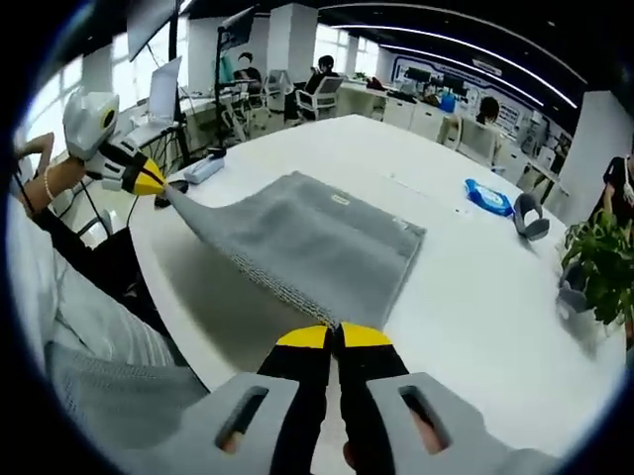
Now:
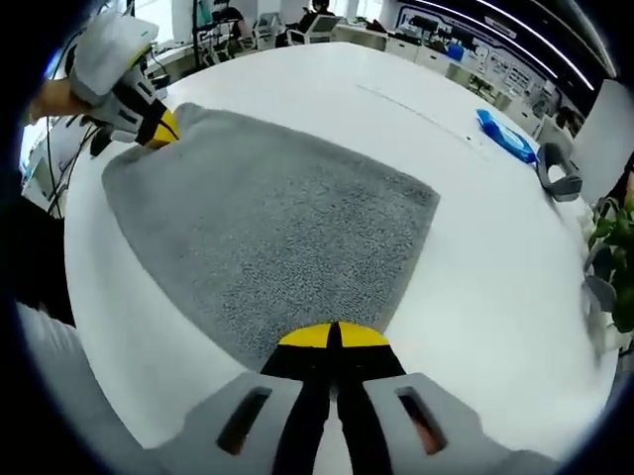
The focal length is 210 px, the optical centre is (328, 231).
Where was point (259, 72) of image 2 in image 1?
[300, 156]
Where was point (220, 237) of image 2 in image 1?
[333, 286]
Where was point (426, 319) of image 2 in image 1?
[433, 320]
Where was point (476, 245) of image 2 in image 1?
[459, 282]
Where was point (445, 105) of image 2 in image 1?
[439, 180]
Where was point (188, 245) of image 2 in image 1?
[315, 291]
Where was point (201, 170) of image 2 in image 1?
[304, 247]
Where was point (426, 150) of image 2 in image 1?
[427, 227]
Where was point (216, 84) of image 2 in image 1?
[268, 164]
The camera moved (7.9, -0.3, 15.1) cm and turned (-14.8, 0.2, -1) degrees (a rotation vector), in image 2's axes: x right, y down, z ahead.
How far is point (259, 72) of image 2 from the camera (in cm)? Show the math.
Same point in image 1: (300, 156)
Lens distortion: too large to triangulate
Depth ≈ 35.0 cm
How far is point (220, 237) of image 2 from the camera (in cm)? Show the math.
Same point in image 1: (333, 286)
Lens distortion: too large to triangulate
Depth ≈ 12.9 cm
